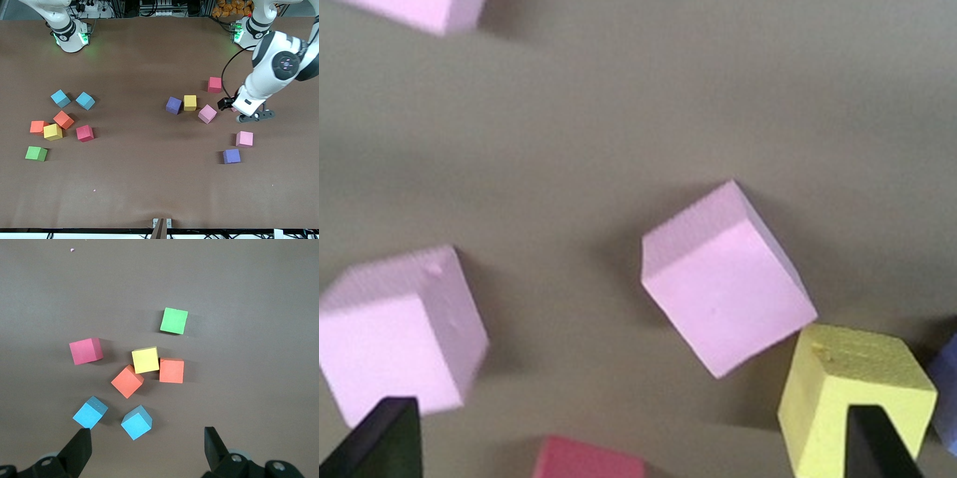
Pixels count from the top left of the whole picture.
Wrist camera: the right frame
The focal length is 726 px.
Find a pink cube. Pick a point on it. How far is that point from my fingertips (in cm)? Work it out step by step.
Where the fingertips would meet: at (634, 440), depth ≈ 16.4 cm
Pink cube: at (396, 333), depth ≈ 34.2 cm
Ahead = object depth − fingertip depth = 34.2 − 16.4 = 17.8 cm
Right of the fingertips ≈ -12.4 cm
Down from the fingertips ≈ 1.7 cm
Straight-line distance = √(ahead² + right² + down²) = √(17.8² + (-12.4)² + 1.7²) = 21.8 cm
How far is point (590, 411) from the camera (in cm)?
42.7
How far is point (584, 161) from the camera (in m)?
0.39
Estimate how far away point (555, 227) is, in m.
0.40
